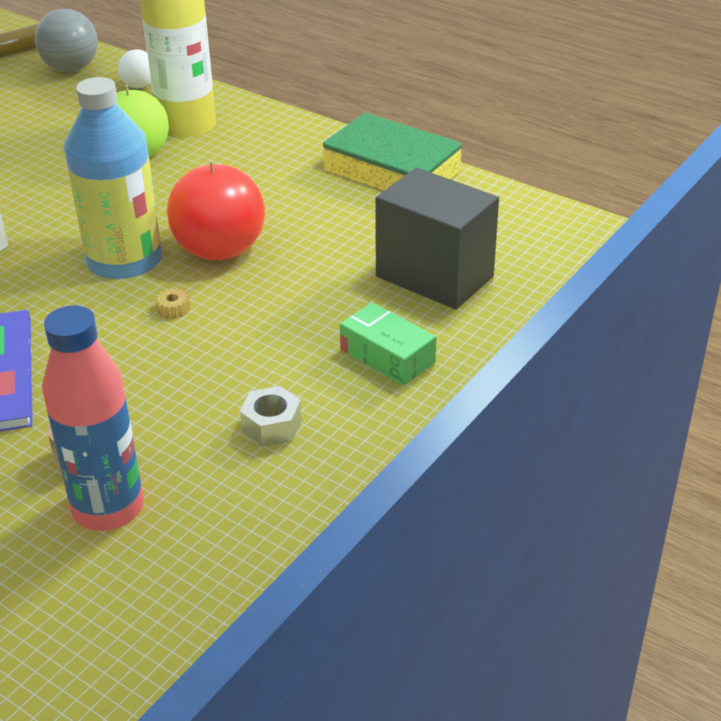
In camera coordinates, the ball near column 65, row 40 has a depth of 128.5 centimetres.
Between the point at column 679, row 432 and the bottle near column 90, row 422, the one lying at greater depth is the point at column 679, row 432.
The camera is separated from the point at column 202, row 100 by 120.1 centimetres.
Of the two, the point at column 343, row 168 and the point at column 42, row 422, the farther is the point at column 343, row 168.
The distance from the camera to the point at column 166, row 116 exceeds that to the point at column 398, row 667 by 41.3 centimetres.
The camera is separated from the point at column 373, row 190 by 113.4 centimetres.
